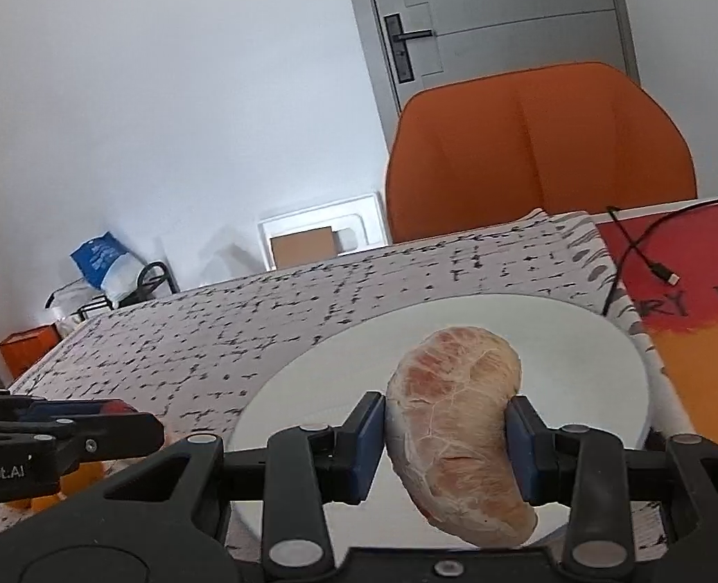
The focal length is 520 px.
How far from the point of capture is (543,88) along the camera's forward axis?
2.478 feet

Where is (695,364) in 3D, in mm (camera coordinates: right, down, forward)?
(193, 44, 253)

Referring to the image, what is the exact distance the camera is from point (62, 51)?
5.775 feet

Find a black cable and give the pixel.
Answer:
(642, 246)

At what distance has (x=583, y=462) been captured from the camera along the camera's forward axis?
7.8 cm

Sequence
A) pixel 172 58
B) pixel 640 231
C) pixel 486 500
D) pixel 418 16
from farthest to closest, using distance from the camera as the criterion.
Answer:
pixel 172 58 → pixel 418 16 → pixel 640 231 → pixel 486 500

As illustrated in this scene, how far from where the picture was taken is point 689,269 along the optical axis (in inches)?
13.70

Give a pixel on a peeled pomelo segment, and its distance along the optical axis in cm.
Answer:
(459,434), 11.5 cm

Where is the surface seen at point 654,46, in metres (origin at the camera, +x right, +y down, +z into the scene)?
(0.854, -0.745, 1.233)

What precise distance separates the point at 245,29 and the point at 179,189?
0.665m

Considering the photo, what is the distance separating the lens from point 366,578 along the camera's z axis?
0.179 feet

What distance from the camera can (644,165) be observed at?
67.7 centimetres

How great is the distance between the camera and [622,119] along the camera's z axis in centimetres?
69.6

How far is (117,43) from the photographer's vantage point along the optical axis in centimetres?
171.8

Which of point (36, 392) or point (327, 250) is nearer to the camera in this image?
point (36, 392)

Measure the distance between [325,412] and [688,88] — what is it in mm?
1329

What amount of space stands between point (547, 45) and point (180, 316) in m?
1.473

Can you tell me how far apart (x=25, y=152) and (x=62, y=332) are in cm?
83.8

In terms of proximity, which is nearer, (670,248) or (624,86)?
(670,248)
